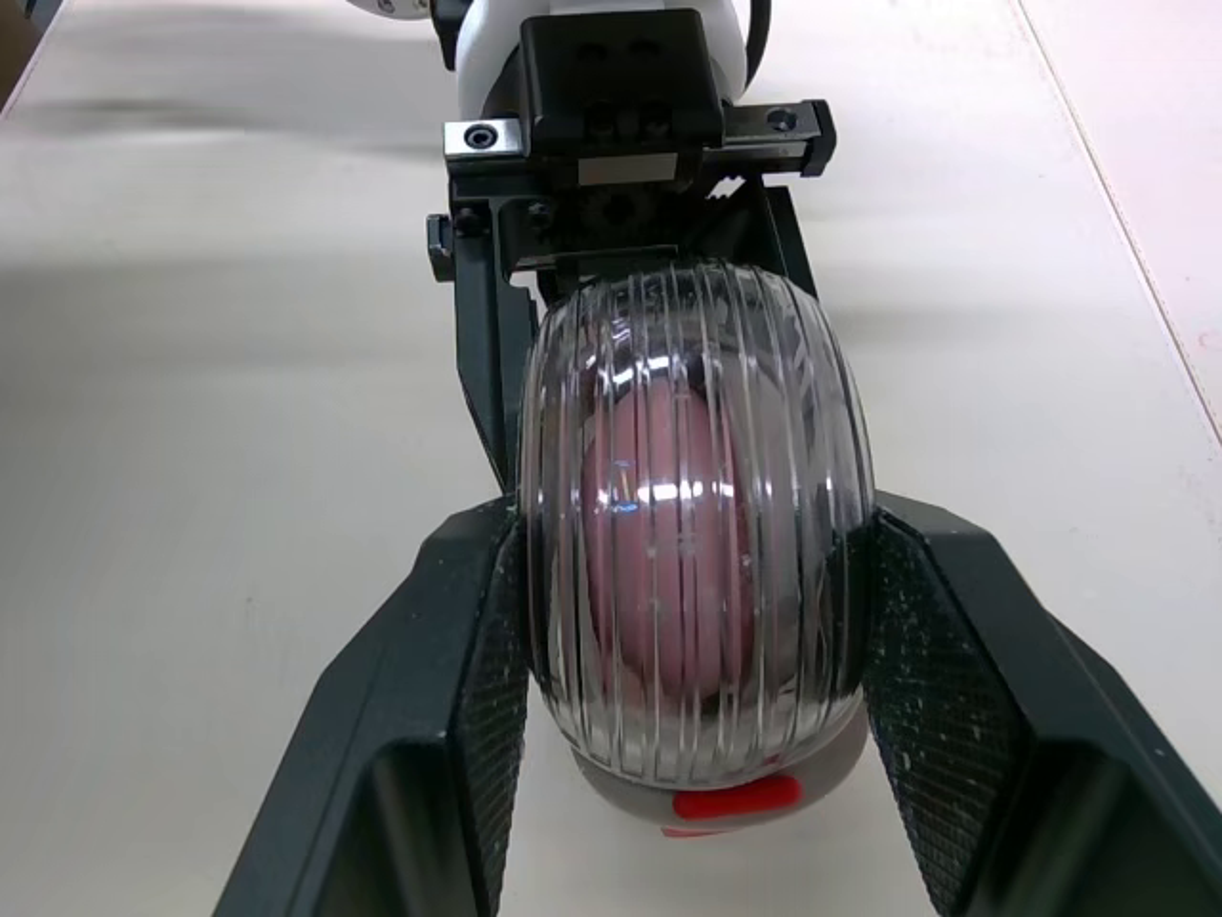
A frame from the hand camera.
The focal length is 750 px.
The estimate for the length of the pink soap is 4 cm.
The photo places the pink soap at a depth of 8 cm.
